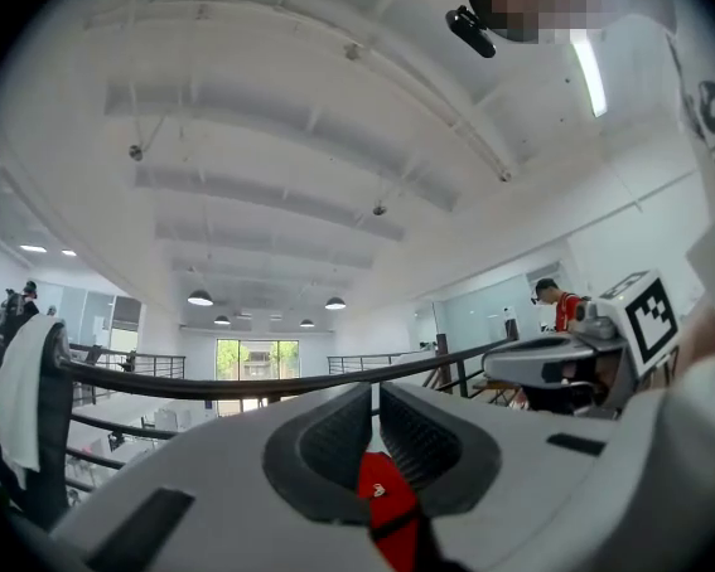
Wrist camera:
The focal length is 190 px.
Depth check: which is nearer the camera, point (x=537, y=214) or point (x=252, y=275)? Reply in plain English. Should be point (x=537, y=214).
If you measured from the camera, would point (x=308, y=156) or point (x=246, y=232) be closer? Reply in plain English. Point (x=308, y=156) is closer to the camera.
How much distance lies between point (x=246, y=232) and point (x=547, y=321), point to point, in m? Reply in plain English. Just about 7.56 meters.
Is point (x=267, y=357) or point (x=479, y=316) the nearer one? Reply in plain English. That's point (x=479, y=316).
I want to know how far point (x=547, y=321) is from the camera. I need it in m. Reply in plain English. It's about 3.35 meters away.
